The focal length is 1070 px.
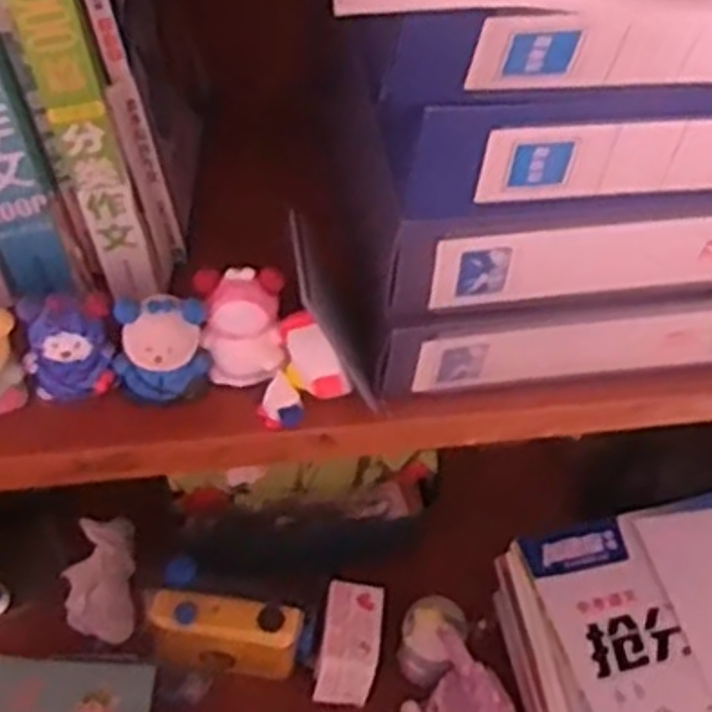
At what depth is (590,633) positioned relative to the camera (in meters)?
0.712

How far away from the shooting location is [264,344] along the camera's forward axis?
1.547 feet

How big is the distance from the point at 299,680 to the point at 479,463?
20.2 cm

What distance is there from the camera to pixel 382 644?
76.6cm

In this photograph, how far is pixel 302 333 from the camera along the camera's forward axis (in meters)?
0.471

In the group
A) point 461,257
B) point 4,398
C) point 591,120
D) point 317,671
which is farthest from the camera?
point 317,671

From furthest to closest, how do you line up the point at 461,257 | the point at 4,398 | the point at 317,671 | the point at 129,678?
the point at 317,671 → the point at 129,678 → the point at 4,398 → the point at 461,257

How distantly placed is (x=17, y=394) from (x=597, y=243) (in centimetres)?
25.5

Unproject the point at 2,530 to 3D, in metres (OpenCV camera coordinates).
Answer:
(-0.267, 0.131, 0.820)

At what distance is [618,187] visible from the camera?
396mm

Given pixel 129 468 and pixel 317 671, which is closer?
pixel 129 468

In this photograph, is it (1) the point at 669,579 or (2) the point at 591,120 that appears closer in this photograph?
(2) the point at 591,120

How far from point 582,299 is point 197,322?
0.541 ft

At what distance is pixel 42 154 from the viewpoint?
1.488ft

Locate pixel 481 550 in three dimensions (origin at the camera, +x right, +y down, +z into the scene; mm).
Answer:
(94, 145, 806)

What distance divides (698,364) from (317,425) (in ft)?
0.584

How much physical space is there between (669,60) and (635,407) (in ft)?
0.657

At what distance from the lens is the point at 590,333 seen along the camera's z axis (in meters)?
0.471

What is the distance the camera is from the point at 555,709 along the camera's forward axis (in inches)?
27.75

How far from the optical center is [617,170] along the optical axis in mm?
390

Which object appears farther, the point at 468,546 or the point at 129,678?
the point at 468,546

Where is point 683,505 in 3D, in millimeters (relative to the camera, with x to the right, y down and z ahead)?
(244, 110, 798)

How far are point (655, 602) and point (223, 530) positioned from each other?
0.311 metres
